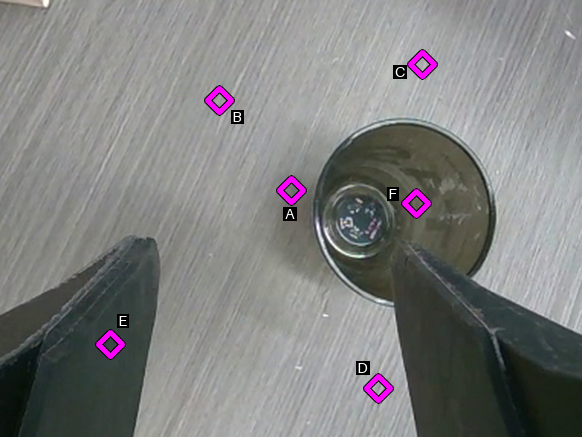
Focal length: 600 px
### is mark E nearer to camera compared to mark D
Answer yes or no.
Yes

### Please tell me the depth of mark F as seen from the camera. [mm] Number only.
363

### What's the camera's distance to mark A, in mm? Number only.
371

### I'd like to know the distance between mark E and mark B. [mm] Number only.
276

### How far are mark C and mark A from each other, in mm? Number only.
120

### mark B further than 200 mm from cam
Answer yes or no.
Yes

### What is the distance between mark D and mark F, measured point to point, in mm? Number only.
115

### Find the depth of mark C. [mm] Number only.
387

